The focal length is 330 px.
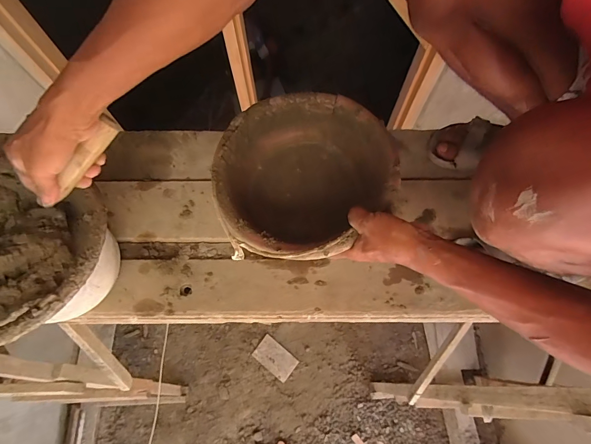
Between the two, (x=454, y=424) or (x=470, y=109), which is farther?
(x=454, y=424)

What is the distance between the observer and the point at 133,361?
245.8cm

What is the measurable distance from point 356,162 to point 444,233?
0.689 feet

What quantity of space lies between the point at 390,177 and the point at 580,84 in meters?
0.244

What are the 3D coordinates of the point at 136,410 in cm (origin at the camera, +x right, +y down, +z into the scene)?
(-113.0, 133.6, 234.5)

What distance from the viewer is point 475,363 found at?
2.415m

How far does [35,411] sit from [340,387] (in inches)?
75.91

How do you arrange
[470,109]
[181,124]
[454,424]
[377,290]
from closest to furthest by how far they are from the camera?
[377,290]
[470,109]
[454,424]
[181,124]

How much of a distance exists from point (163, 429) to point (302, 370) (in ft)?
3.346

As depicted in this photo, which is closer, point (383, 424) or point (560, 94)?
point (560, 94)

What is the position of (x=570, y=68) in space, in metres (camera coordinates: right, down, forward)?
(0.326, -0.182, 0.392)

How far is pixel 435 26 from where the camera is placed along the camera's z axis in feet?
1.258

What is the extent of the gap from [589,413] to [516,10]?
2.981 feet

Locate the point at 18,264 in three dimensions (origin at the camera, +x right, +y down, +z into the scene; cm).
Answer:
(-33.6, 5.2, 40.0)

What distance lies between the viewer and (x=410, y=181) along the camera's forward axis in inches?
24.19

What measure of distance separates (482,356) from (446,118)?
2.037 m

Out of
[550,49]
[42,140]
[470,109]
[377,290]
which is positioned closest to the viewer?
[42,140]

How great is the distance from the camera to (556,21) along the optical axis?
1.175 ft

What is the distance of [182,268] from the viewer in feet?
1.815

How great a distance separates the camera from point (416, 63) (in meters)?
1.036

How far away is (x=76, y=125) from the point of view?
0.348 metres

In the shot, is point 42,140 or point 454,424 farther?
point 454,424

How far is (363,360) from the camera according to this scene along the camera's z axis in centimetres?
245.4
